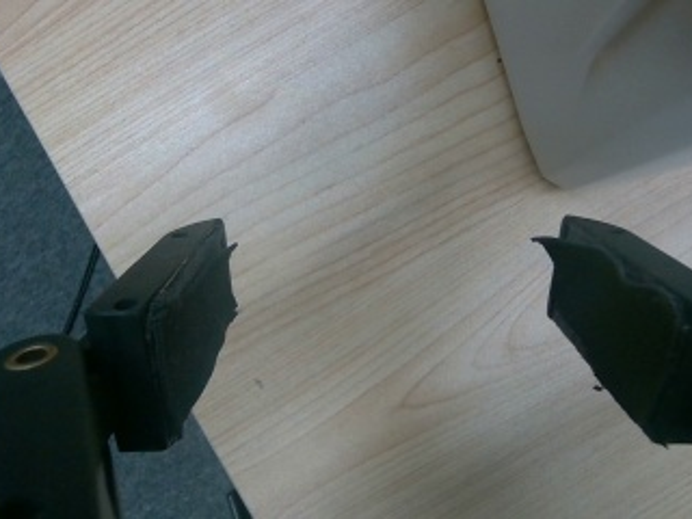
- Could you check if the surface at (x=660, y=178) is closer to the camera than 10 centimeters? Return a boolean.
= false
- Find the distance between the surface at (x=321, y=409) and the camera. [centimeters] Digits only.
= 18.2
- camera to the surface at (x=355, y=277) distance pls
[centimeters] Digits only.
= 18.2
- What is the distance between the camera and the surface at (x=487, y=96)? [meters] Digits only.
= 0.181
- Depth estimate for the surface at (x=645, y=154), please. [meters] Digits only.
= 0.132
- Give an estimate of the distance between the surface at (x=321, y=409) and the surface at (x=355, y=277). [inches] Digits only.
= 2.1
